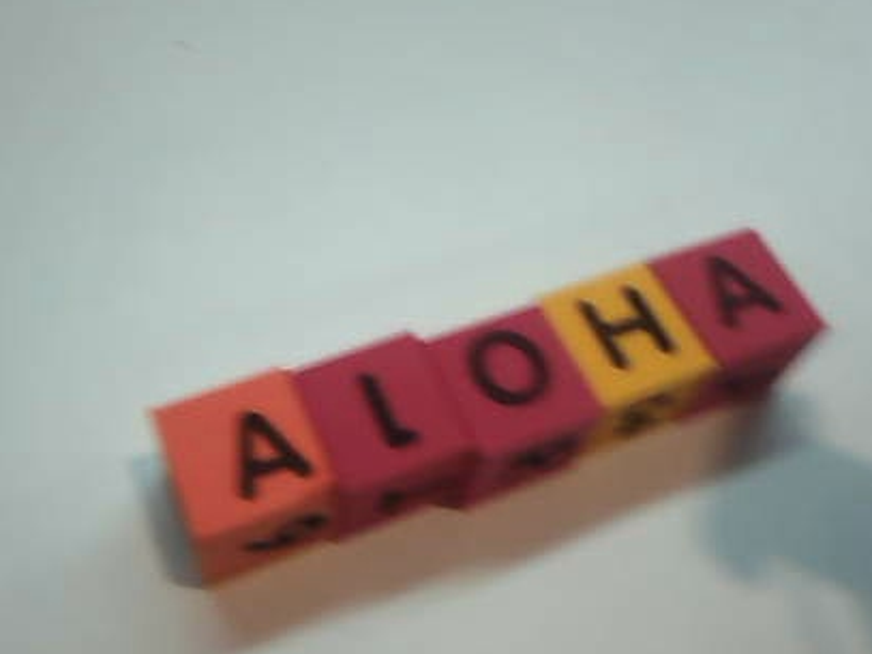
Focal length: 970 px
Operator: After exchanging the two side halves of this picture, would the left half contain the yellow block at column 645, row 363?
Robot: Yes
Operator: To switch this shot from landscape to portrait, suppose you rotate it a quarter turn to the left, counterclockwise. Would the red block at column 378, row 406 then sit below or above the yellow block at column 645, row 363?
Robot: Below
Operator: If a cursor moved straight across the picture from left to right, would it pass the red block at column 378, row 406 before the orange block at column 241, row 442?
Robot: No
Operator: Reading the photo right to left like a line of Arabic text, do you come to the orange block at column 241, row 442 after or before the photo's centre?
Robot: After
